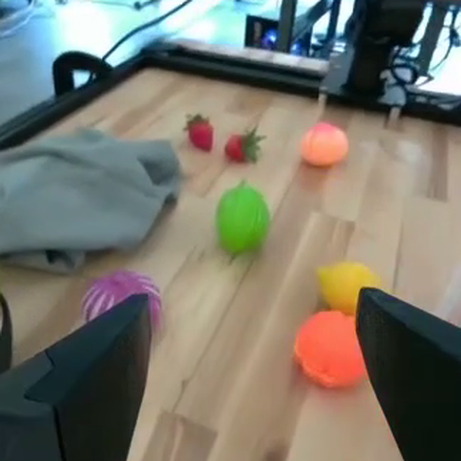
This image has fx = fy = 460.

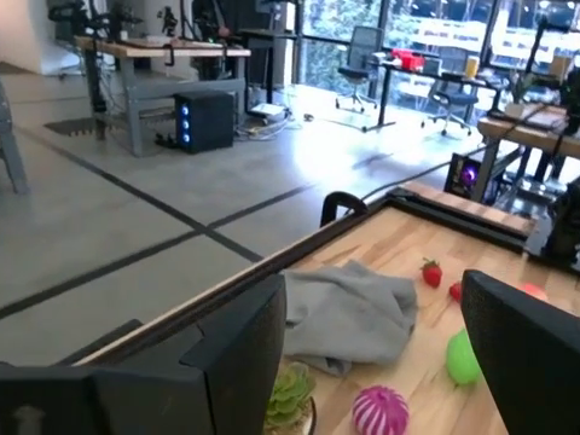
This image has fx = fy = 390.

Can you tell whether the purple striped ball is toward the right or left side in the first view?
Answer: left
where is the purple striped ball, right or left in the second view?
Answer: right
